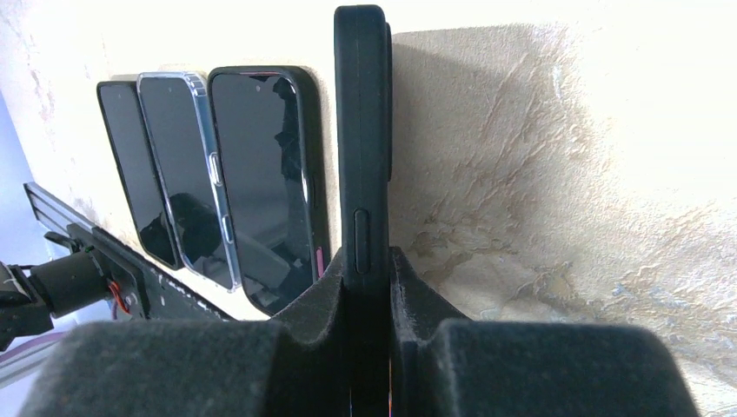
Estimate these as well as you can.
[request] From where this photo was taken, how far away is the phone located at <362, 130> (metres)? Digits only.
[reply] 0.087
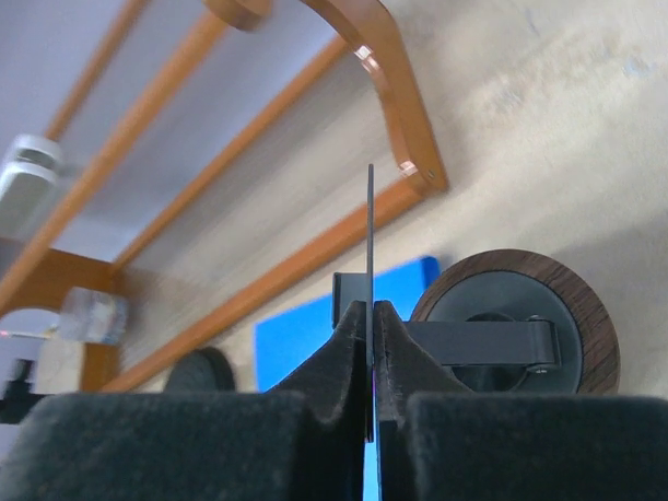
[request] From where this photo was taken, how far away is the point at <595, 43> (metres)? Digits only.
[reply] 0.249
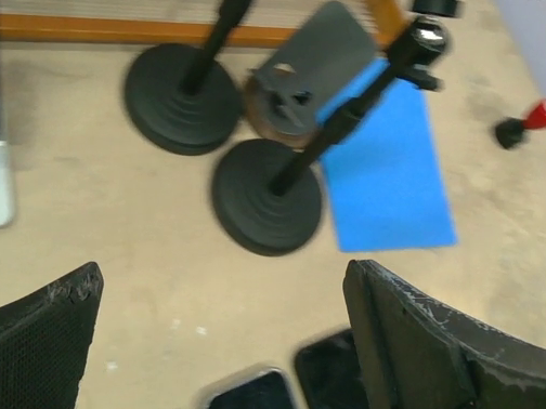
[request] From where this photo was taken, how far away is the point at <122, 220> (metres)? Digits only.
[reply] 0.366
